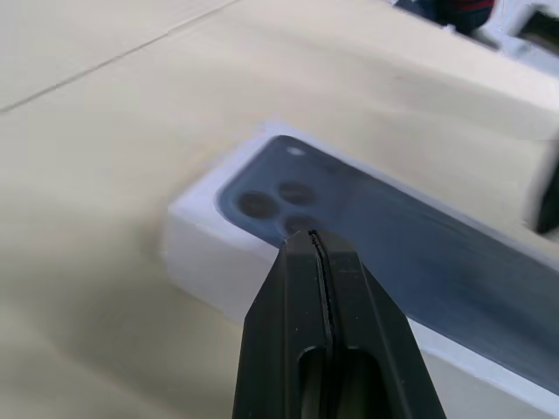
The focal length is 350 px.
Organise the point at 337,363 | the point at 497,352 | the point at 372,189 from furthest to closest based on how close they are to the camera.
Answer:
the point at 372,189
the point at 497,352
the point at 337,363

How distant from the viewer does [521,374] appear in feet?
0.332

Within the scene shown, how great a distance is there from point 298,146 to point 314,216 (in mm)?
41

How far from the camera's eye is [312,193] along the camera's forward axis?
5.40 inches

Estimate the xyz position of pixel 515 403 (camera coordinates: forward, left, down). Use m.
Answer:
(0.098, -0.068, 0.056)

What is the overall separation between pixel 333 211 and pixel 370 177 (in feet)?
0.113

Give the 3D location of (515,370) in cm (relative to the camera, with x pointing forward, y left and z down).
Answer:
(10.2, -7.1, 4.8)

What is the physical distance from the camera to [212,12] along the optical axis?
14.05 inches

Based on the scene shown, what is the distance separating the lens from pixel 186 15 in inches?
13.35

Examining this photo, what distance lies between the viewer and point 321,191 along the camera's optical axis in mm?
140

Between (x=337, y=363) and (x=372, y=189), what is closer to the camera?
(x=337, y=363)

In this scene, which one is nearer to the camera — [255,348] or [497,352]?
[255,348]

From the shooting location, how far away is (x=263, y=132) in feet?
0.513

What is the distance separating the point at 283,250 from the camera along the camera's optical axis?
0.081 m

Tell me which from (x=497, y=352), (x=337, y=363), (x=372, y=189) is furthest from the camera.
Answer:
(x=372, y=189)

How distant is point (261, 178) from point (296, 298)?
0.075m

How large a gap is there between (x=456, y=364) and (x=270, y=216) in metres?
0.072

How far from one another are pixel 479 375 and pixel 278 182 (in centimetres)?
9.0

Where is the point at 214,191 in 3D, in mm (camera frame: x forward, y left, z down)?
(121, 23, -7)

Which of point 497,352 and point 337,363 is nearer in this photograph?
point 337,363

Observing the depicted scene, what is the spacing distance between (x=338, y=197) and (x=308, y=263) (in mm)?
71

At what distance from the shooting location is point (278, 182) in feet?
0.441

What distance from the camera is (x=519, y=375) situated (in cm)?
10.1
